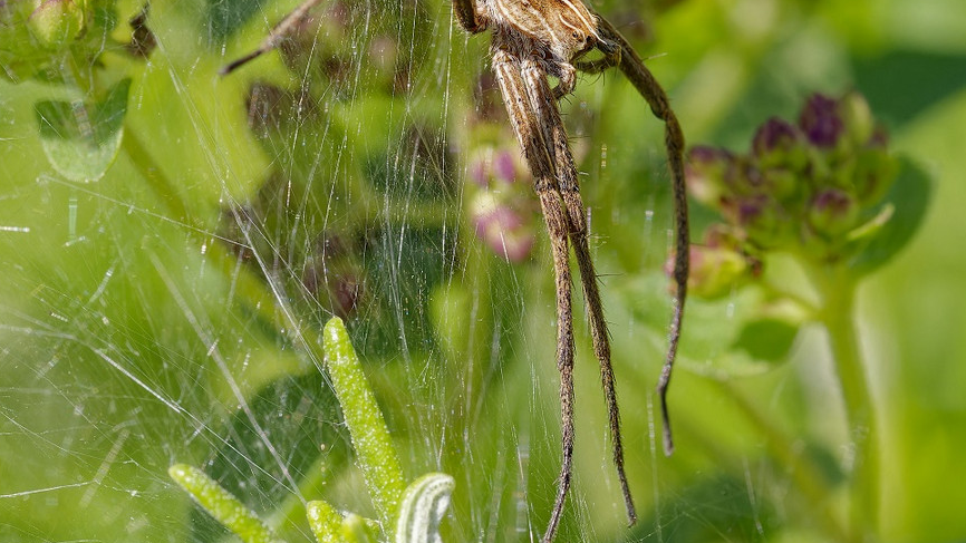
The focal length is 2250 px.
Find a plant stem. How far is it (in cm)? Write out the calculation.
Pixel: (853, 400)
Edges: (834, 267), (871, 542)
Size in the image = sqrt((871 - 834)**2 + (542 - 267)**2) = 277 px
Real size ~ 1.3 cm
Depth = focal length * real size / size in the image = 2250 * 1.3 / 277 = 10.6 cm
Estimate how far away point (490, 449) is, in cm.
9.1
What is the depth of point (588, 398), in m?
0.094
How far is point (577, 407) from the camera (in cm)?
9.4
